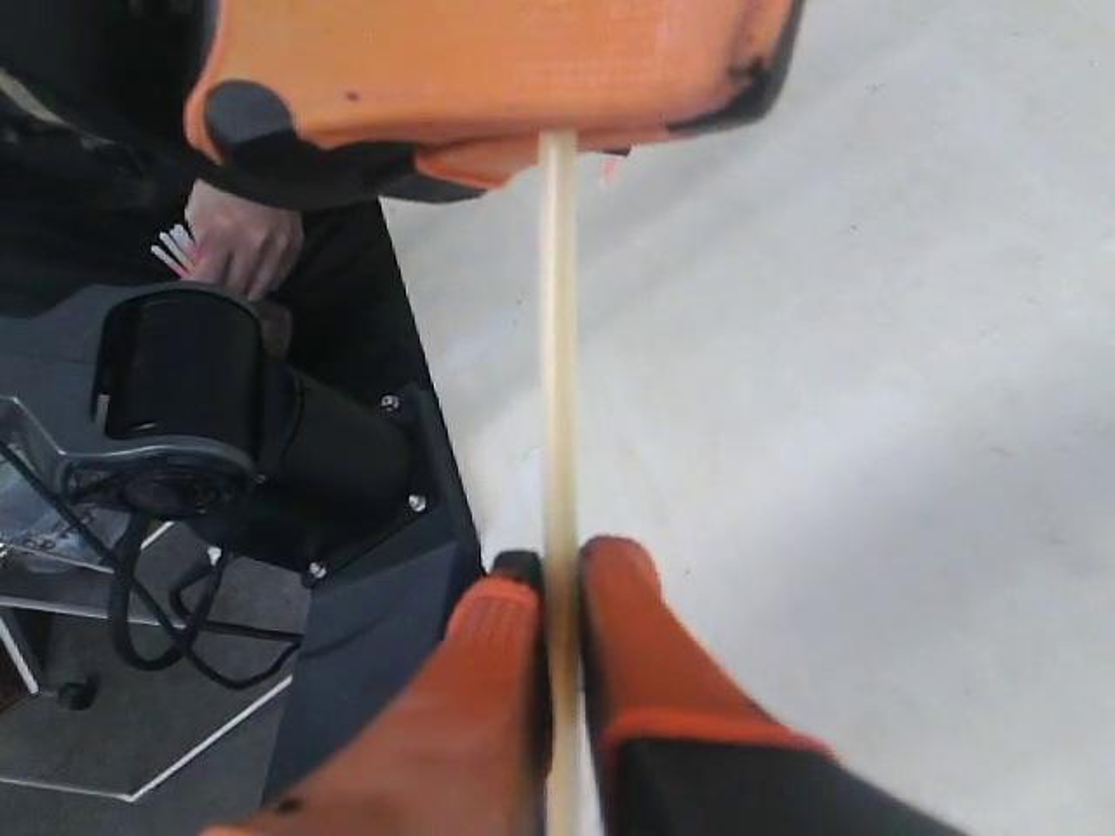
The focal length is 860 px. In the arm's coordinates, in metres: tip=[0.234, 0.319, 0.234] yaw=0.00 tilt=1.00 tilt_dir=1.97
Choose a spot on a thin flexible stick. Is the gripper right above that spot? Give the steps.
Thin flexible stick: at (554, 147)
Where the gripper would land: (566, 621)
Gap right in the image ≈ 0.021 m
Gap up in the image ≈ 0.043 m
Image right, in the arm's axes = (cos(yaw), sin(yaw)) = (cos(0.00), sin(0.00)) = (1.000, 0.000)
Image up, in the arm's axes = (-sin(yaw), cos(yaw)) = (0.000, 1.000)
Move = gap right · image right + gap up · image up = 0.021 · (1.000, 0.000) + 0.043 · (0.000, 1.000) = (0.021, 0.043) m
New position = tip + move = (0.234, 0.319) + (0.021, 0.043) = (0.255, 0.362) m
Length of the move = √(0.021² + 0.043²) = 0.048 m
Lined up (within 0.02 m)? 0.048 ≥ 0.02, so no
